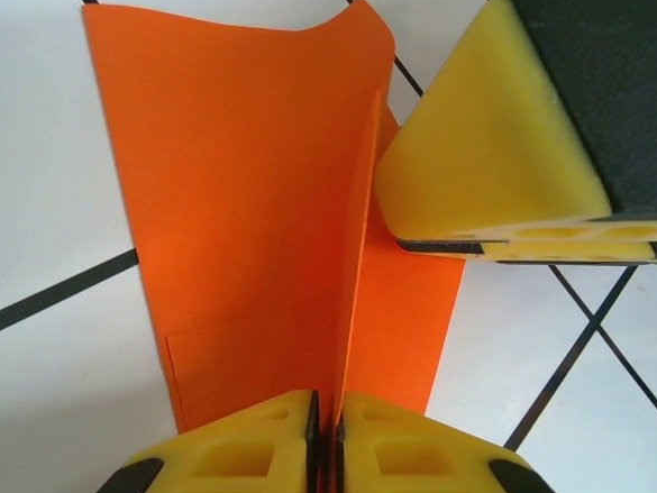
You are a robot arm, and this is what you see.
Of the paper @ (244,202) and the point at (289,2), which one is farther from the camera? The point at (289,2).
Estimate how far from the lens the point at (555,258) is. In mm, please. Approx. 126 millimeters.
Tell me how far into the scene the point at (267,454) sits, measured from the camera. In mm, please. Approx. 70 millimeters.
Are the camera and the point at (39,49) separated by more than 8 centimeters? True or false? True.
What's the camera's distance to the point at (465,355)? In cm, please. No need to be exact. Approx. 14 centimeters.
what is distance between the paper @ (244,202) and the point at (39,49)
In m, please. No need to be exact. Approx. 0.07 meters.
